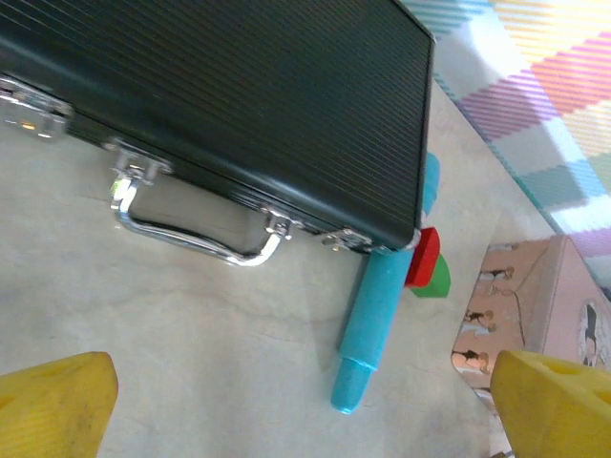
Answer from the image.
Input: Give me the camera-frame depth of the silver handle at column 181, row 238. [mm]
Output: Estimated at 228 mm.
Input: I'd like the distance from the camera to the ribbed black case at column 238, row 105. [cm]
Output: 20.0 cm from the camera.
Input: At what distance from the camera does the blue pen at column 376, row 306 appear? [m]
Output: Maybe 0.293 m.
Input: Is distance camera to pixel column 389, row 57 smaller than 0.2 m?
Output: No
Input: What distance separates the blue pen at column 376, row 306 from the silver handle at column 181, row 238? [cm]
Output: approx 15.7 cm
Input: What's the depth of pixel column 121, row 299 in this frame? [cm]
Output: 21.1 cm from the camera.
